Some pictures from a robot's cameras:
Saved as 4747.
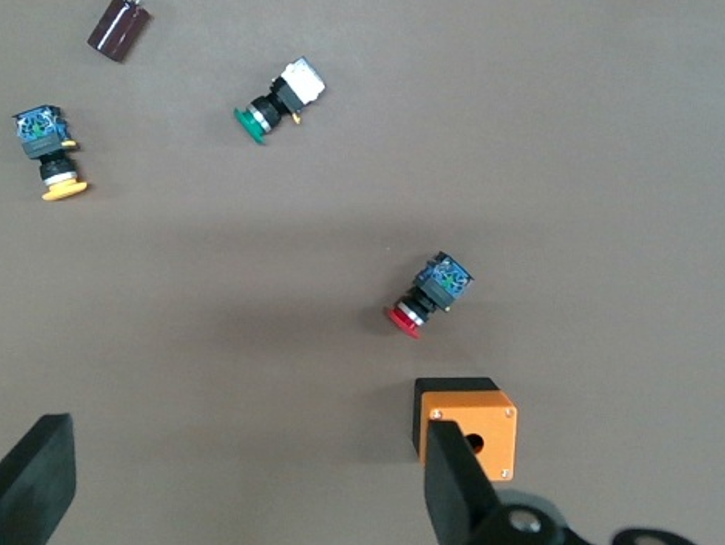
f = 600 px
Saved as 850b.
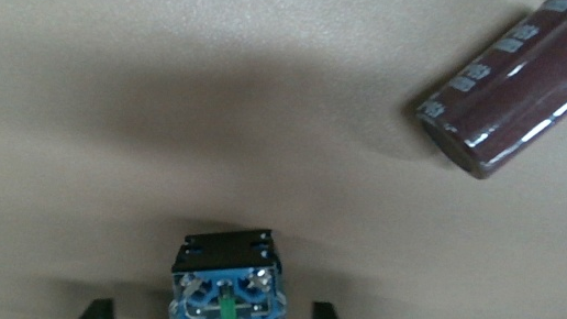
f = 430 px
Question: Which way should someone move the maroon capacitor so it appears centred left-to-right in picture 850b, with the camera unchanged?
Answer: left

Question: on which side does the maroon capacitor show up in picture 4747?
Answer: left

